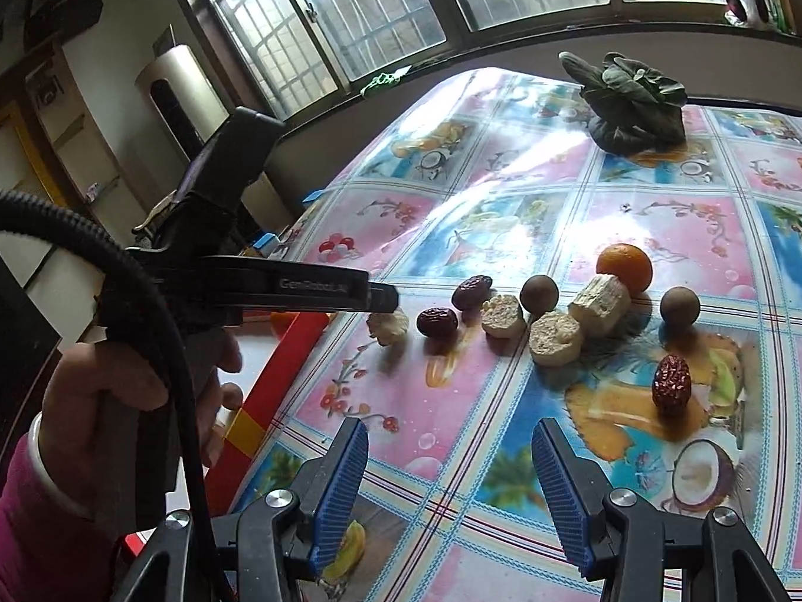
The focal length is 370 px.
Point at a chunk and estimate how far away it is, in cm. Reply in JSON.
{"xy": [555, 337], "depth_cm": 18.2}
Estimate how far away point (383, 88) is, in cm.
121.6
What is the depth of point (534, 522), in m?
0.139
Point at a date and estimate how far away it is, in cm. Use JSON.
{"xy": [671, 378], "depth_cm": 14.0}
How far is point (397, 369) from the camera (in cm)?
23.4
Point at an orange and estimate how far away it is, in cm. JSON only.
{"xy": [625, 266], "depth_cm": 18.0}
